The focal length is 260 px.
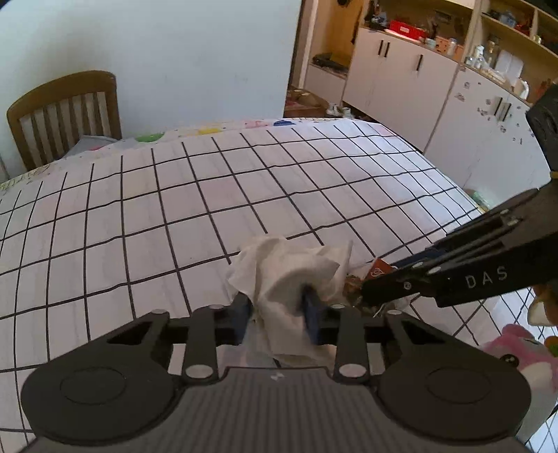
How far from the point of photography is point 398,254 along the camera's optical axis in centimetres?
22.0

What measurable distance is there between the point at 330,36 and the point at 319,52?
0.813 feet

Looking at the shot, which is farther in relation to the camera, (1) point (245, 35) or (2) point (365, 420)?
(1) point (245, 35)

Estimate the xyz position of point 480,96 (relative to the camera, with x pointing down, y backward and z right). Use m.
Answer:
(-0.913, -1.158, 1.369)

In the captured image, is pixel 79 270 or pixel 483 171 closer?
pixel 79 270

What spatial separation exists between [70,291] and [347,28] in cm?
299.6

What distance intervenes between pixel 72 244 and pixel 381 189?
325 millimetres

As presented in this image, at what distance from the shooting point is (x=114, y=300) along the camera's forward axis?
155 mm

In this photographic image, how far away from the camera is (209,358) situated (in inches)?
2.57

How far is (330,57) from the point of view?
7.556ft

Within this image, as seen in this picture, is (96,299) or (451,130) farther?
(451,130)

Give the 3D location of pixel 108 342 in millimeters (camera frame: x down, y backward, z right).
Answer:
(34, -64, -53)

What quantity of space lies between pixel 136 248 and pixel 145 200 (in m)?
0.058

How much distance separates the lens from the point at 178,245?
196 mm

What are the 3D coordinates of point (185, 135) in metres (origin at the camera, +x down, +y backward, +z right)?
(-0.126, -0.310, -0.118)

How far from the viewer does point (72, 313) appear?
0.457ft

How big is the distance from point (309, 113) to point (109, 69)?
2021 mm

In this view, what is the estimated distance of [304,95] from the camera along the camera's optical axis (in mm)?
2488

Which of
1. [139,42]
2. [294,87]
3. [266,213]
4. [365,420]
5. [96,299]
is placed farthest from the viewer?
[294,87]

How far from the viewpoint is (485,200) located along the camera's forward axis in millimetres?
1389

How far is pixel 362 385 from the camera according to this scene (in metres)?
0.054

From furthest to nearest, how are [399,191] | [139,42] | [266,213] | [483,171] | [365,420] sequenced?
[483,171], [139,42], [399,191], [266,213], [365,420]

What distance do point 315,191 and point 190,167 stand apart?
0.444 ft
